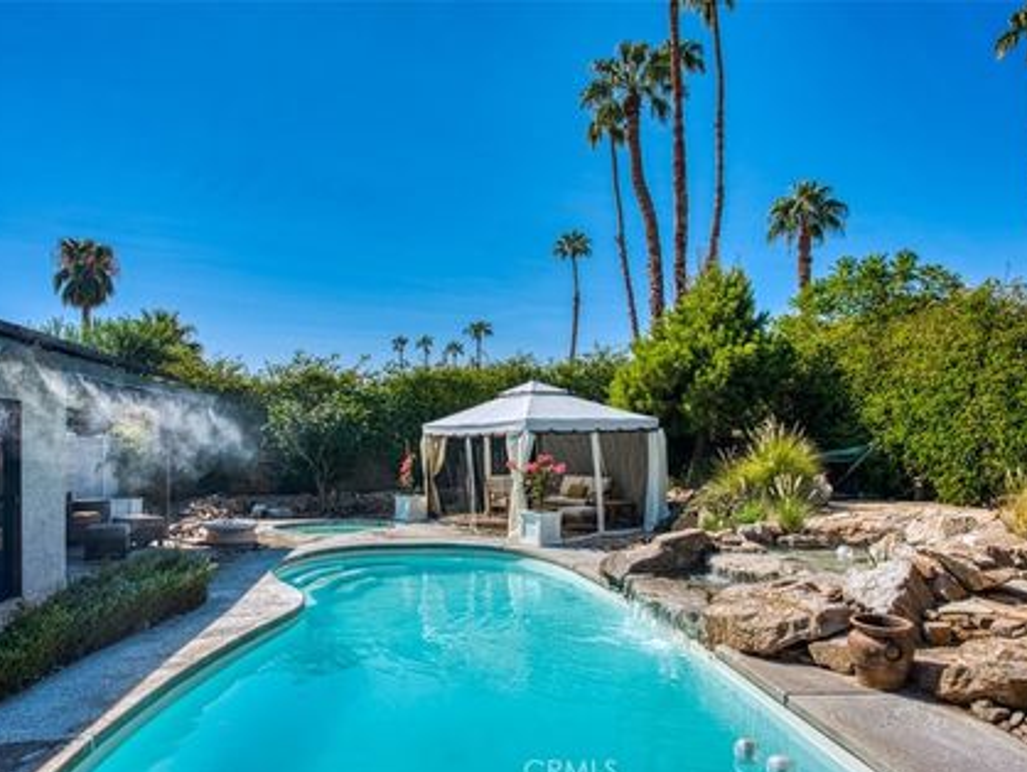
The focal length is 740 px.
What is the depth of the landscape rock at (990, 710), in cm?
480.1
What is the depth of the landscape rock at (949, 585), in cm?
681.2
